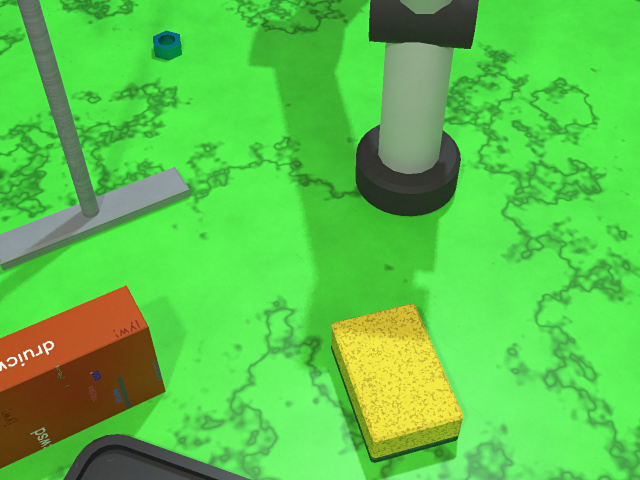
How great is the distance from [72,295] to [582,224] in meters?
0.41

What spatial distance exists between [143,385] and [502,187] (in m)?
0.34

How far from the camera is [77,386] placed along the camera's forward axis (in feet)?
1.92

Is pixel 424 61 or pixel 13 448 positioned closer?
pixel 13 448

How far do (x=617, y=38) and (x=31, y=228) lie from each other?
1.904ft

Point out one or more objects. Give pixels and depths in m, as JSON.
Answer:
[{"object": "sponge", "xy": [395, 383], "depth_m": 0.609}]

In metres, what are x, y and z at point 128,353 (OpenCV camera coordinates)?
(-0.124, 0.073, 0.588)

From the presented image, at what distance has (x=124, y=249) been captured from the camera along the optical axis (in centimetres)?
72.5

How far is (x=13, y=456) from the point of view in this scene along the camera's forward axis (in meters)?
0.60

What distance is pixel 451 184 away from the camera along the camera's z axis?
0.74m

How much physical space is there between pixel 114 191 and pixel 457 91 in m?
0.33

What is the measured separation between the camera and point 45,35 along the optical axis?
1.954ft

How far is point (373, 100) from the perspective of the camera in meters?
0.84

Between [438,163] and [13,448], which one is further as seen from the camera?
[438,163]

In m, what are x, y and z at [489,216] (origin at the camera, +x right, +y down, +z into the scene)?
(0.139, -0.019, 0.746)

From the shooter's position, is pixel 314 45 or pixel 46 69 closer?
pixel 46 69

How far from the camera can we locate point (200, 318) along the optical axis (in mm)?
683

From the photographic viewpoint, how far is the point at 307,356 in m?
0.66
